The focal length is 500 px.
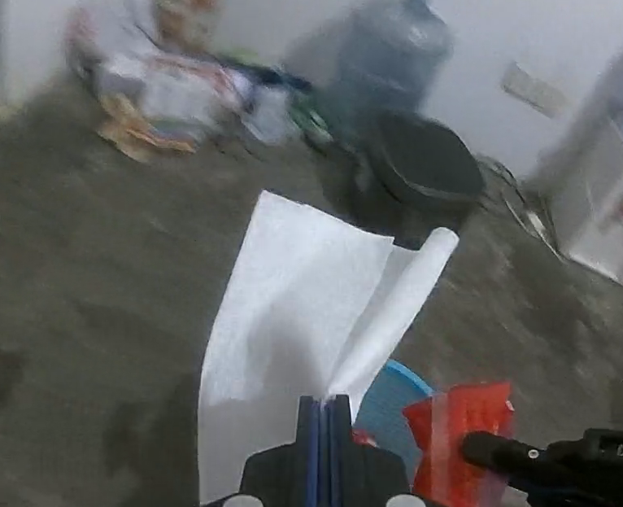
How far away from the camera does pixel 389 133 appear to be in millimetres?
1011

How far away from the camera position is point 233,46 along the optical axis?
141.0 centimetres

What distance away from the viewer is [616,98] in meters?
1.175

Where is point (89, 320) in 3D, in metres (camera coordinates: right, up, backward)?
(-0.364, -0.104, -0.759)

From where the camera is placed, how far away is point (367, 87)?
46.14 inches

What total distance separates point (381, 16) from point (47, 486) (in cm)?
113.8

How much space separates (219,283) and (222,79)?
0.541 meters

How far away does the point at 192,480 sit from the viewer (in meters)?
0.639

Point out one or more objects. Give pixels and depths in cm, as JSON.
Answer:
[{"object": "white tissue", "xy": [291, 293], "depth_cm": 15.4}]

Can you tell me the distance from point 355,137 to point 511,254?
0.490m

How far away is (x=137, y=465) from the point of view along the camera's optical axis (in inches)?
24.79

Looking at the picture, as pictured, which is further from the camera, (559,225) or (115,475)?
(559,225)

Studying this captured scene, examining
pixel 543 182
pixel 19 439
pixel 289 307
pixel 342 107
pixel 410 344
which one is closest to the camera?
pixel 289 307

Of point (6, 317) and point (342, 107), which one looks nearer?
point (6, 317)

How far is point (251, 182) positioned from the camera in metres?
1.085

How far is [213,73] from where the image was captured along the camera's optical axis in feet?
3.751

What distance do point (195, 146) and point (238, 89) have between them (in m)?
0.188

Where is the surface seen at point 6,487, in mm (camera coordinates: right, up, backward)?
(-428, -313, -544)
